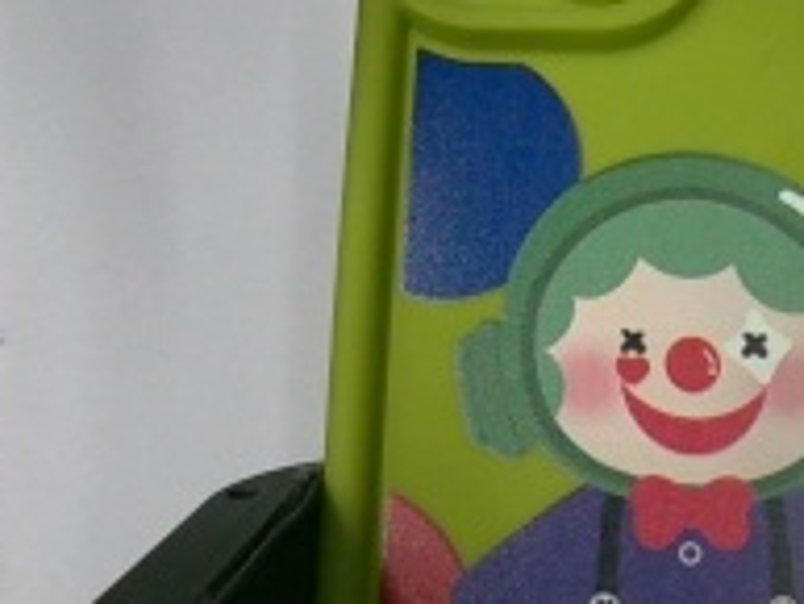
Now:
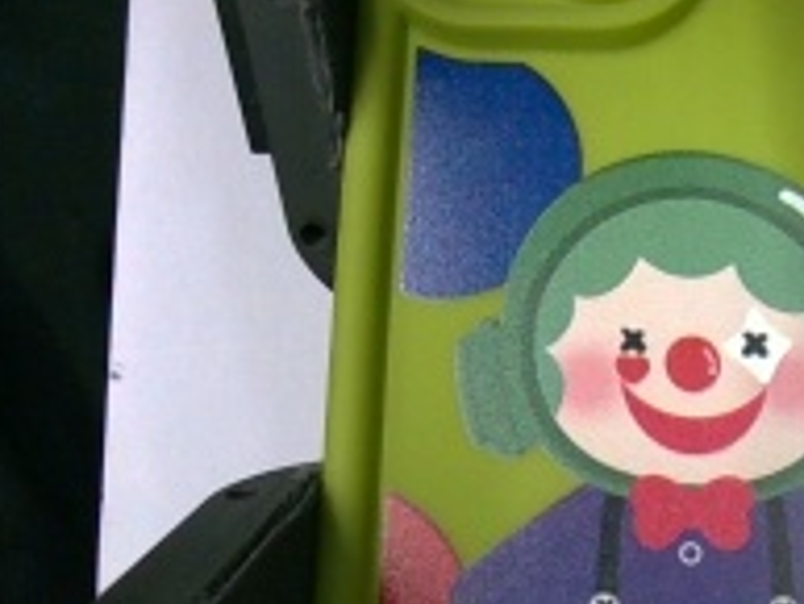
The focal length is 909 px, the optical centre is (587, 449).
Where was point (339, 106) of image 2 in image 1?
moved
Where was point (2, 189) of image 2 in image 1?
out of view
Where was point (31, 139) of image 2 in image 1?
out of view
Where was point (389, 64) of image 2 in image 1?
moved
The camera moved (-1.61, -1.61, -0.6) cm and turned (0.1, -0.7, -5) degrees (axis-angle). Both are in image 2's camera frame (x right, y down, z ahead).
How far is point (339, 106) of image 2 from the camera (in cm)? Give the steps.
Same point in image 1: it moved, so can't triangulate
Estimated depth ≈ 8.9 cm
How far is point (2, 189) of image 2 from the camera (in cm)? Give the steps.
Same point in image 1: out of view, so can't triangulate
Estimated depth ≈ 24.8 cm
